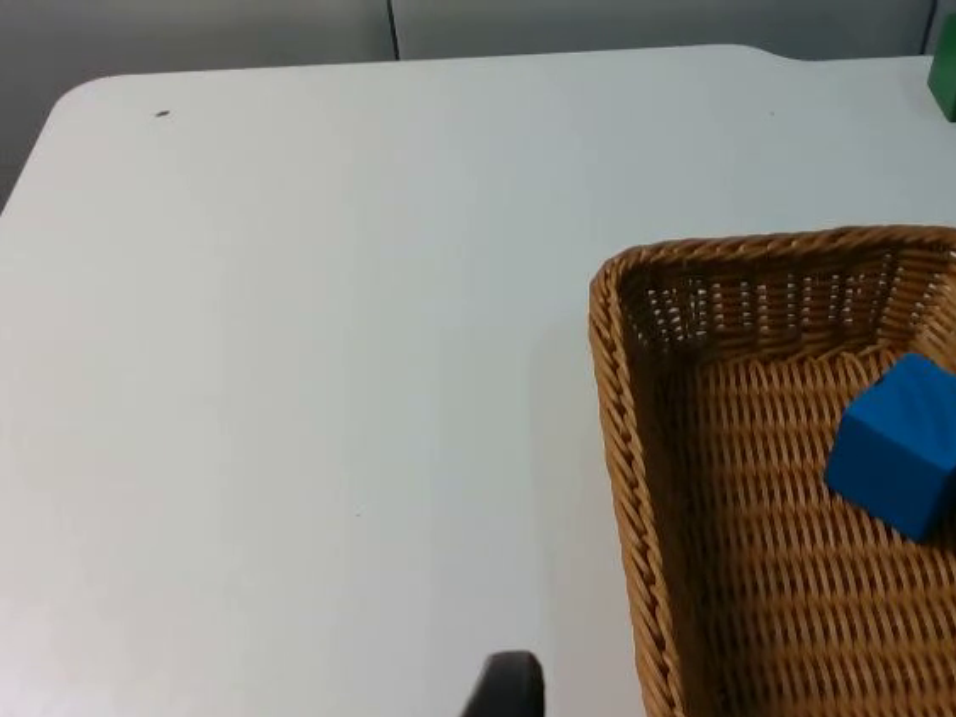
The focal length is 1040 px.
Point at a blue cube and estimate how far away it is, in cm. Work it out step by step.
Location: (919, 446)
Edges: (870, 515), (953, 374)
Span in the image = √((953 - 870)² + (515 - 374)²) = 164 px
Physical span ≈ 7.1 cm
Depth = focal length · physical span / span in the image = 1040 · 7.1 / 164 = 45.0 cm
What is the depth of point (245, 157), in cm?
70.0
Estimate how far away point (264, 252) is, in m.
0.633
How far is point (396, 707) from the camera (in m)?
0.431
